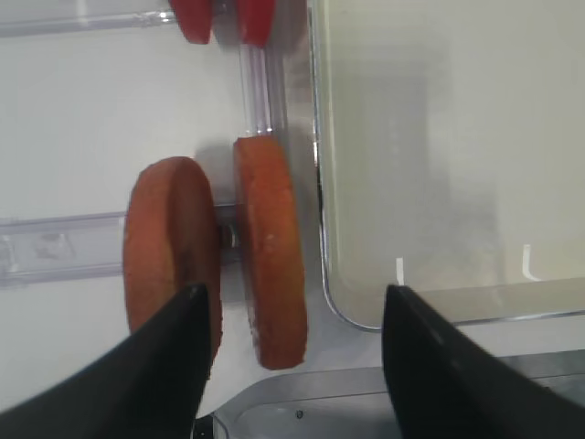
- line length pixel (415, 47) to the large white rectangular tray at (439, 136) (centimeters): 4.8
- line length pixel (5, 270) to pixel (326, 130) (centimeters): 19.1
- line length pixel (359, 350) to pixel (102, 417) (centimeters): 21.8
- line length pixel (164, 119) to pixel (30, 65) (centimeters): 7.1
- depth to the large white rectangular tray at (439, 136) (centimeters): 24.0
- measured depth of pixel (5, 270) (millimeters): 246
